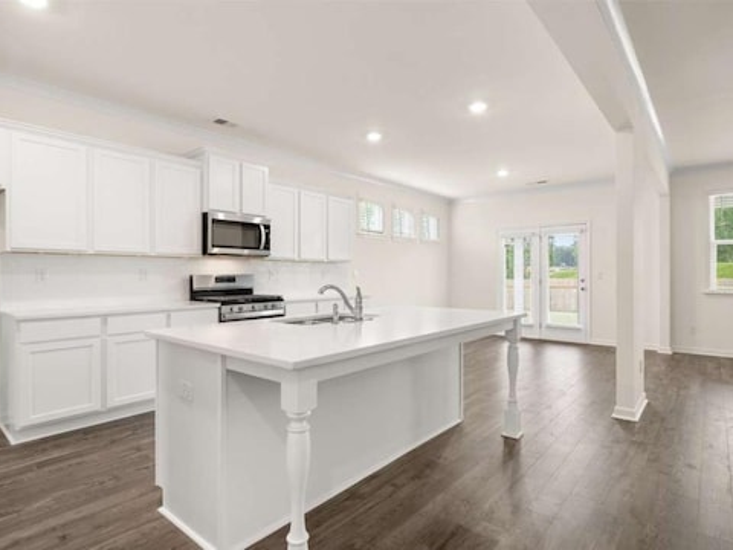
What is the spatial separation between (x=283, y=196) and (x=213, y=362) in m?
3.39

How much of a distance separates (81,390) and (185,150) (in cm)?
238

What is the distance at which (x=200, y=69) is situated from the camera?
3.08 m

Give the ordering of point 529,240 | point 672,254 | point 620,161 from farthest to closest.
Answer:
point 529,240, point 672,254, point 620,161

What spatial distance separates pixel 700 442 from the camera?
3020 mm

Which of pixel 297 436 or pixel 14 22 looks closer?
pixel 297 436

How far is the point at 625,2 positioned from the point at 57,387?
434 cm

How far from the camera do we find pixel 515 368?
3.09 meters

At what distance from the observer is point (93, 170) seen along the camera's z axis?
3438 millimetres

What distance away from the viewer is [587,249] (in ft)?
23.0

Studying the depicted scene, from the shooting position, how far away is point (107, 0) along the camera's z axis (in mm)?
2337

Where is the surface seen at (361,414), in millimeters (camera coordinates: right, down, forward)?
(-30, 807, 2490)

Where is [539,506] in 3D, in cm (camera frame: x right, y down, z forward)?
(88, 117, 219)

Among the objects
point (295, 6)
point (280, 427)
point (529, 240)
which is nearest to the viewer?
point (280, 427)

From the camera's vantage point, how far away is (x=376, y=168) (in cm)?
604

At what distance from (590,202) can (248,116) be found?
5.57 metres

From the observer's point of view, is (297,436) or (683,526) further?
(683,526)

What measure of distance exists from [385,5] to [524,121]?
87.1 inches

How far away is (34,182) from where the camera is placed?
316cm

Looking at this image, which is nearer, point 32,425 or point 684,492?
point 684,492

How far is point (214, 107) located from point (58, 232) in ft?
5.26

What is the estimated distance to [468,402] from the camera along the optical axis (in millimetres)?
3913

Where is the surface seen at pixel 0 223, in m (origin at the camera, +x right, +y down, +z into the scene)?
(-2.74, -0.38, 3.23)
